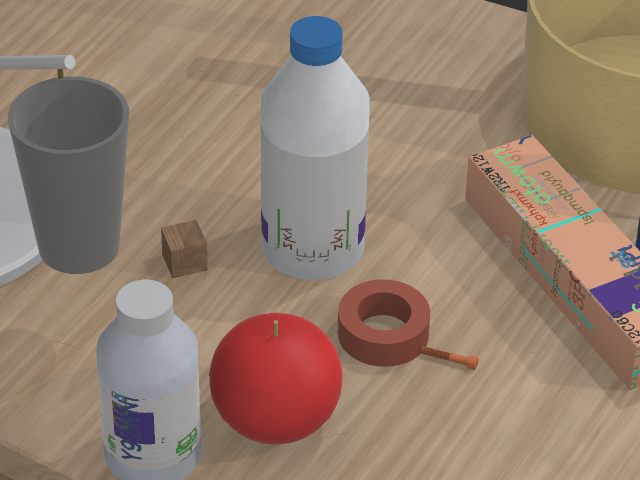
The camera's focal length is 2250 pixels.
Query: What's the physical length of the cup at [72, 179], in meters? Digits only.
Result: 0.11
Query: Estimate how far from the lens the cup at [72, 179] is. Give it in meters. Digits only.
Result: 1.22
Query: how wide is the roll of tape at [383, 341], more than 0.1 m?
Result: No.
Query: I'm wondering whether the cup at [72, 179] is less wide than 0.03 m.
Result: No.
